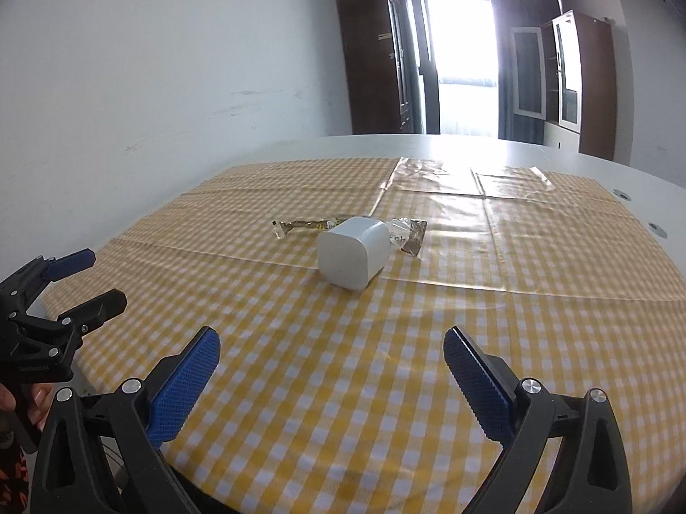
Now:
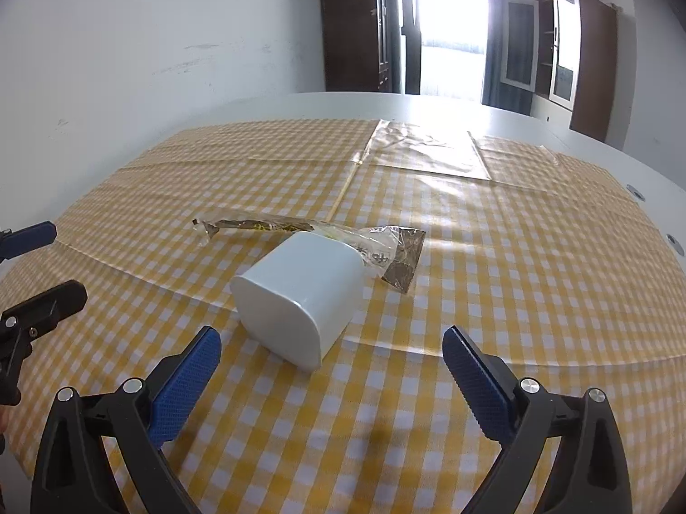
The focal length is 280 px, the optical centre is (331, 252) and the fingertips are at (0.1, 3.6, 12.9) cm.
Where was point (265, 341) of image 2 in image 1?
[332, 279]
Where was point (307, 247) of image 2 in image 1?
[359, 222]
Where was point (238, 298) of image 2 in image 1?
[320, 247]
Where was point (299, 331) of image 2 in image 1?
[356, 258]
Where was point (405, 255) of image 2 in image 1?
[415, 235]
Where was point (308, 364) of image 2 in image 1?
[359, 287]
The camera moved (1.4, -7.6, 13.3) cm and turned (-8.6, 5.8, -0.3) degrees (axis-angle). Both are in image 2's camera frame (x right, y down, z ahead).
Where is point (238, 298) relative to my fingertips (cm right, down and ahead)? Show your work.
Same point in image 1: (320, 247)
Lens distortion: small
Without the rotation = (320, 247) rotated by (8.6, -5.8, 0.3) degrees = (291, 204)
Disparity in y = 204 − 298 = -94 px
Pixels from centre = 204 − 252 = -48 px
Depth = (focal length × move down − pixels from centre × move ahead) / disparity = (280 × (-7.6) − (-48) × 13.3) / (-94) = (-2128 − (-638.4)) / (-94) = -1489.6 / (-94) = 15.8 cm
Right of the camera ≈ -5.6 cm
Down from the camera ≈ 2.7 cm
From the fingertips = (right, down, depth) − fingertips = (-5.6, 2.7, 15.8) − (0.1, 3.6, 12.9) = (-5.7, -0.9, 2.9) cm
If I closed now, would that point be between the fingertips? no
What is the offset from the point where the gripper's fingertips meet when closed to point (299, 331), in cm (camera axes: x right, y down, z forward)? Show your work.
Same point in image 1: (356, 258)
Lens distortion: small
Without the rotation = (356, 258) rotated by (8.6, -5.8, 0.3) degrees = (328, 216)
Disparity in y = 216 − 331 = -115 px
Pixels from centre = 216 − 252 = -36 px
Depth = (focal length × move down − pixels from centre × move ahead) / disparity = (280 × (-7.6) − (-36) × 13.3) / (-115) = (-2128 − (-478.8)) / (-115) = -1649.2 / (-115) = 14.3 cm
Right of the camera ≈ -1.7 cm
Down from the camera ≈ 4.2 cm
From the fingertips = (right, down, depth) − fingertips = (-1.7, 4.2, 14.3) − (0.1, 3.6, 12.9) = (-1.8, 0.6, 1.4) cm
If I closed now, would that point be between the fingertips? maybe
